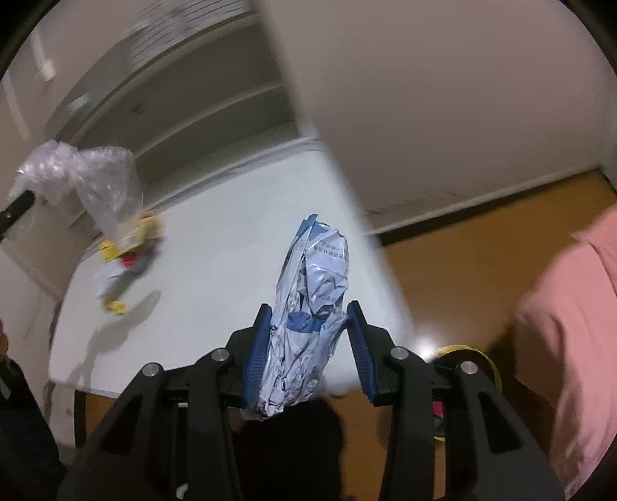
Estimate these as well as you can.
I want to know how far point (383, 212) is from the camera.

I'd estimate 85.6 centimeters.

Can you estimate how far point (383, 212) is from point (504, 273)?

Roughly 60.3 centimeters in a straight line.

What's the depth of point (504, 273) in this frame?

It's roughly 74.2 centimeters from the lens.

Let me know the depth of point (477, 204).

The camera is 88.7 centimeters from point (477, 204).

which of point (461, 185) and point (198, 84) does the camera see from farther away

It would be point (461, 185).

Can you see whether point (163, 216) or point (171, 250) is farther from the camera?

I think point (163, 216).

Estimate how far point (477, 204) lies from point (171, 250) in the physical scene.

~116.7 centimeters

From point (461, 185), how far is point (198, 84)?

Straight line: 98.1 centimeters.

